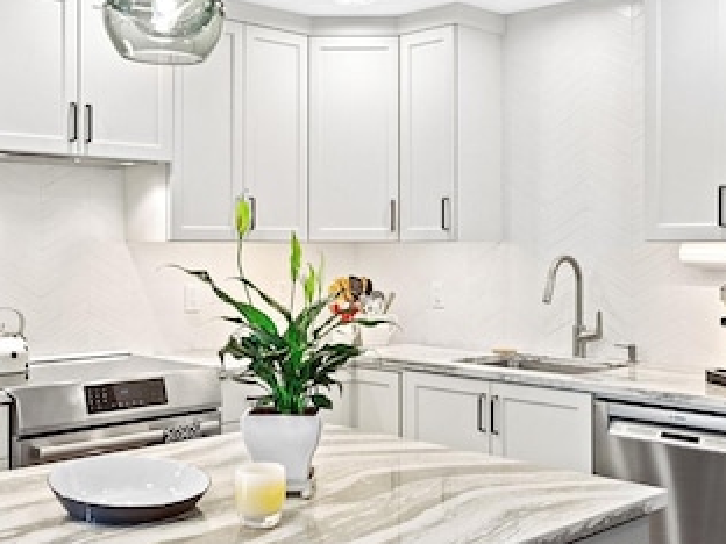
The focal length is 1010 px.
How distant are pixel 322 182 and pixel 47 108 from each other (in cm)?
136

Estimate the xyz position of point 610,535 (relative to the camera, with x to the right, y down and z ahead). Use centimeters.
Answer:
(49, 52, 204)

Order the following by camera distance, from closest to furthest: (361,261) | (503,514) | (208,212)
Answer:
(503,514) → (208,212) → (361,261)

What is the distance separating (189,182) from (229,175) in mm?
201

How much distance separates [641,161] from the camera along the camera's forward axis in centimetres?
413

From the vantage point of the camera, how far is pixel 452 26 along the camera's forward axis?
4373mm

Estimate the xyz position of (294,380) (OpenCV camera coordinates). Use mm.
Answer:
(-138, 215, 2039)

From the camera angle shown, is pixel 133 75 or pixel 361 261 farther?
pixel 361 261

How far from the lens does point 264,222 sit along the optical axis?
4.44 m

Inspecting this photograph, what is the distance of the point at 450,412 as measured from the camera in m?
4.07

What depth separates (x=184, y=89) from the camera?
412 centimetres

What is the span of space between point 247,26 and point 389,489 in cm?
273

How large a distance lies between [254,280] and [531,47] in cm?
171

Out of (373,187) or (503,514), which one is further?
(373,187)

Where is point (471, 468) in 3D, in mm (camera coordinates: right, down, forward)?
(247, 448, 2349)

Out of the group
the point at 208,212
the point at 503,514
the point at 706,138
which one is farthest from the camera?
the point at 208,212

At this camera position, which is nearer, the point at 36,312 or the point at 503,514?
the point at 503,514

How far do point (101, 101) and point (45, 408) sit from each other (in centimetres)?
119

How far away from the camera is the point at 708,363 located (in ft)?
12.8

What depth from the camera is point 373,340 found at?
16.6 ft

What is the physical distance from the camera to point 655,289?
4091mm

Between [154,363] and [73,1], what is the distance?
1.46 m

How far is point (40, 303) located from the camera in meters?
4.07
